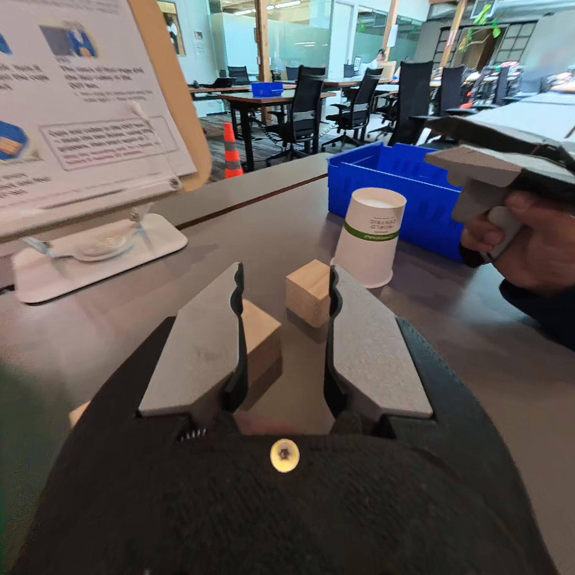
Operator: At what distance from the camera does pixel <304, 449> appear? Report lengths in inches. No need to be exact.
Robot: 2 inches
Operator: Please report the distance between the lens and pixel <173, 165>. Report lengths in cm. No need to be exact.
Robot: 32 centimeters
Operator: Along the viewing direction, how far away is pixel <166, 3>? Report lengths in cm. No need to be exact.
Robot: 487 centimeters
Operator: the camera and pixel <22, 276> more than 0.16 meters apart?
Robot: Yes
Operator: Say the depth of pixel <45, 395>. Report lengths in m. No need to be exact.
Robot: 0.22 meters
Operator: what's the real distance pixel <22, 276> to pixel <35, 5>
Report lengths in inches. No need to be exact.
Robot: 12 inches
